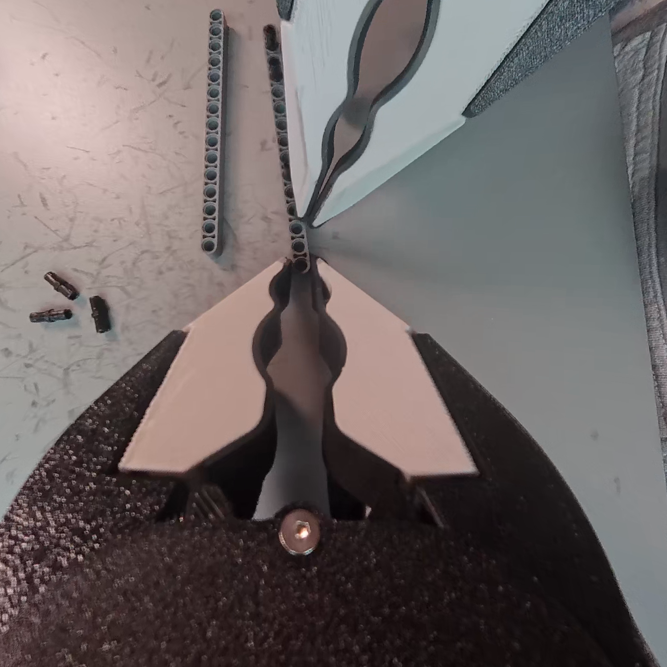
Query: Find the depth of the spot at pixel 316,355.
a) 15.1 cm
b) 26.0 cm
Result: a) 15.1 cm
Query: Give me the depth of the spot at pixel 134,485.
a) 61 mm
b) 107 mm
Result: a) 61 mm
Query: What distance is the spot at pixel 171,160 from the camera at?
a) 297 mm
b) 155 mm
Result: b) 155 mm
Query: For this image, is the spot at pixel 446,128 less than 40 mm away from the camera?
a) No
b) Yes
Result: a) No
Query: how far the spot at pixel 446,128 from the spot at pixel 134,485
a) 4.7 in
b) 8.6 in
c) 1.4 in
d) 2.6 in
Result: a) 4.7 in
